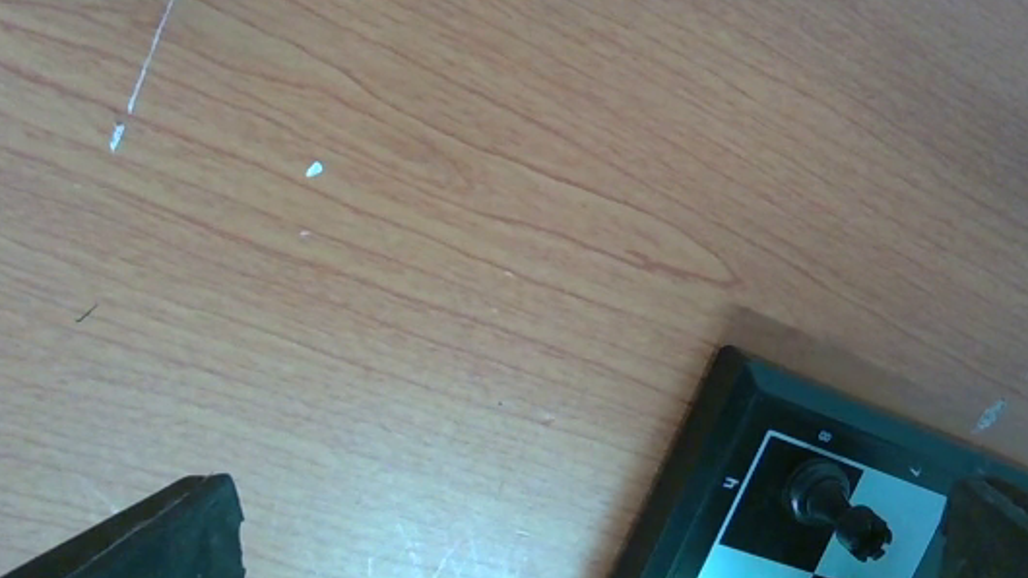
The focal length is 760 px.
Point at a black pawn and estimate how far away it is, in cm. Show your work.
Position in the image: (815, 493)
Edges: (792, 475), (890, 541)
Apparent size = sqrt((890 - 792)**2 + (541 - 475)**2) = 118 px
Physical size ~ 2.8 cm
Distance from the camera = focal length * physical size / apparent size = 760 * 2.8 / 118 = 18.0 cm
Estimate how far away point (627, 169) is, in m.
0.188
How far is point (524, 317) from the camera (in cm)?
18.9
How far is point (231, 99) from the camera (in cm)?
16.3
